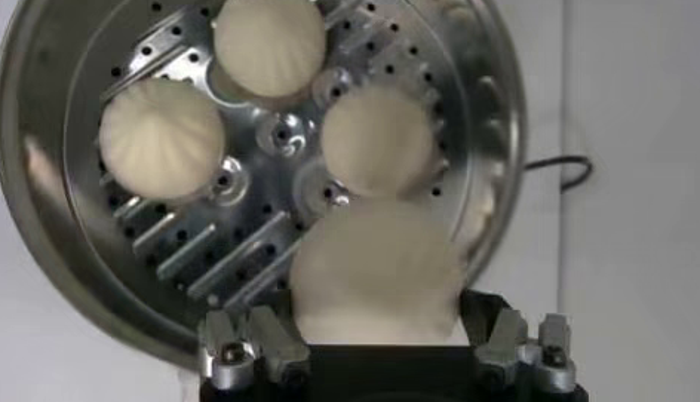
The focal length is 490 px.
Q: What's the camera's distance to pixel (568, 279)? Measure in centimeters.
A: The camera is 52.2 centimeters from pixel (568, 279).
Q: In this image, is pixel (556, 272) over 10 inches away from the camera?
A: yep
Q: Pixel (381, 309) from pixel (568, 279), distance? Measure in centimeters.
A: Roughly 37.2 centimeters.
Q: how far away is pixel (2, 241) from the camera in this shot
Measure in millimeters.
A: About 448 millimeters from the camera.
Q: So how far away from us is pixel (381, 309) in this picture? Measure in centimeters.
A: Its depth is about 22.2 centimeters.
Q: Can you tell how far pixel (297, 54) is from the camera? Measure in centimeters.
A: Estimated at 31.8 centimeters.
